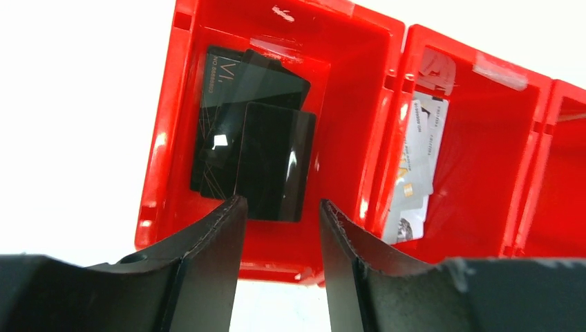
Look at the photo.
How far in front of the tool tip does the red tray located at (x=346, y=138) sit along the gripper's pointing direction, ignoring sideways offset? Roughly 56 millimeters.
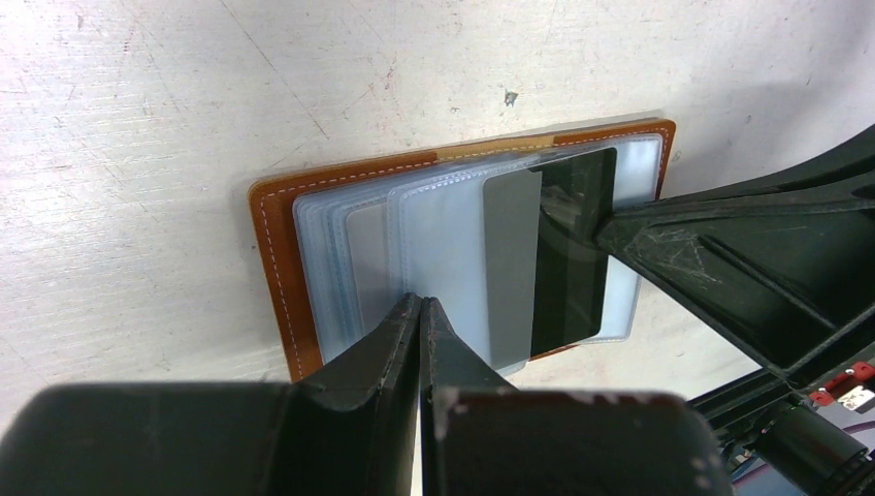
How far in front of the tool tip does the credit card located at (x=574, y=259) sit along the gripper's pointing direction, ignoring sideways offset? Roughly 29 millimeters.
